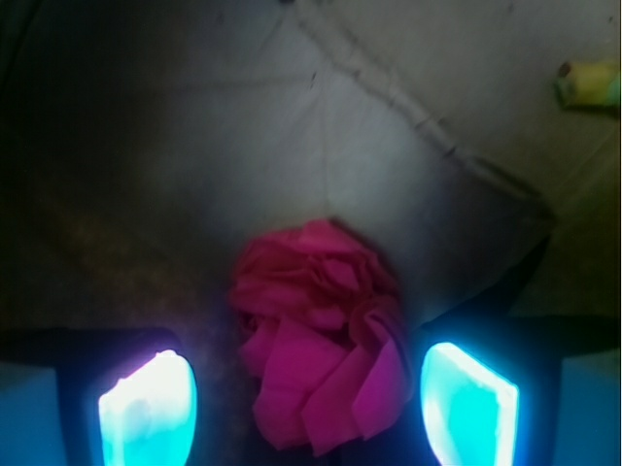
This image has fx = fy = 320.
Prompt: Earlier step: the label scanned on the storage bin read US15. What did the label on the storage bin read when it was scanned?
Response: US15

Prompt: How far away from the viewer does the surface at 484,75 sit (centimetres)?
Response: About 9.1 cm.

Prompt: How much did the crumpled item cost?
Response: I can't tell its price from a photo.

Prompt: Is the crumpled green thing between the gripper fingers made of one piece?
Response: It's pink, not green.

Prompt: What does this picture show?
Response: A dim view of a crumpled bright pink item between two glowing blue gripper fingertips, with a greyish sheet-like surface behind it and a small yellowish object near the right edge.

